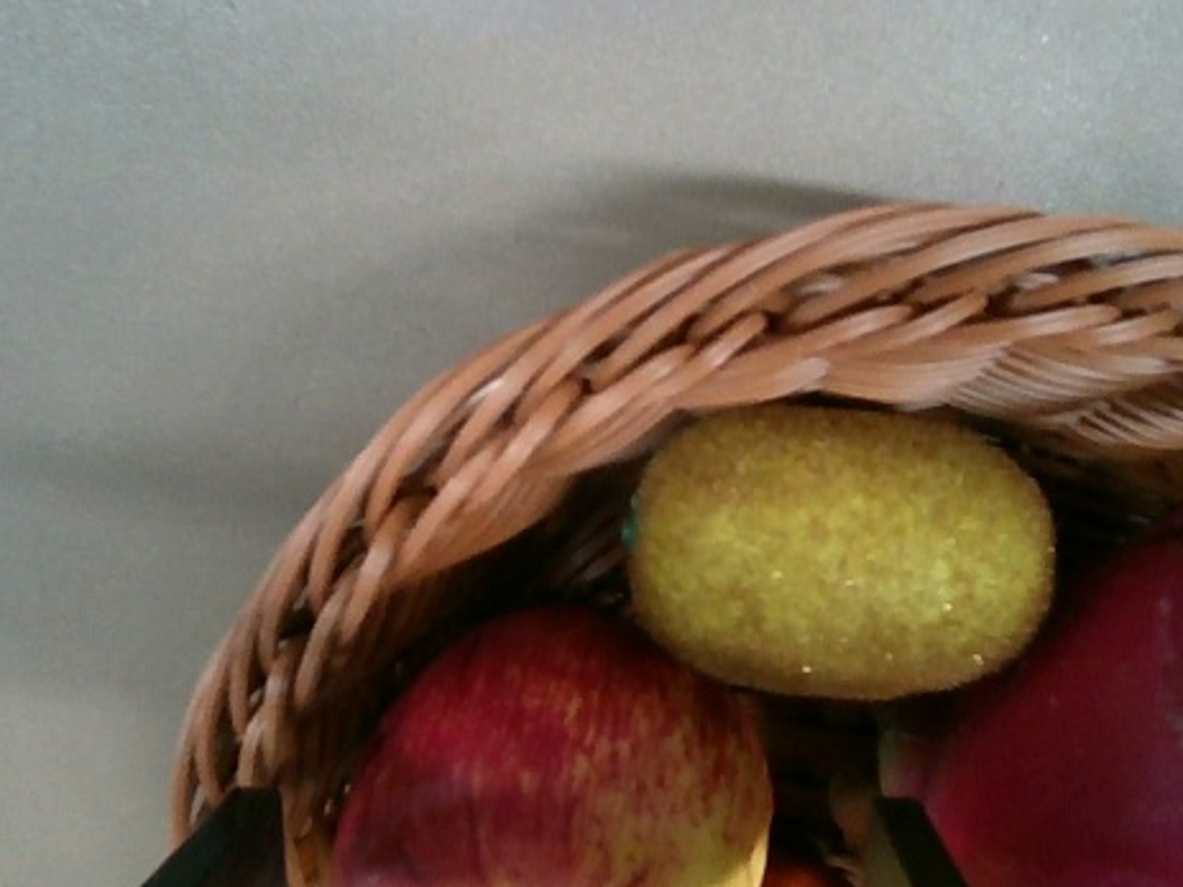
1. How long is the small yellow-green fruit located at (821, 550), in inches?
close to 2.5 in
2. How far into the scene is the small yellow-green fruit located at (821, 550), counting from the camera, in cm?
Estimated at 13.8 cm.
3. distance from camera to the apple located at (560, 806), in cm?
14.3 cm from the camera.
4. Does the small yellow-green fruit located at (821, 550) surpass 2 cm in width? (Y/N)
Y.
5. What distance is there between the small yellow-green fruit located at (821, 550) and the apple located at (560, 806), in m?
Close to 0.052 m.
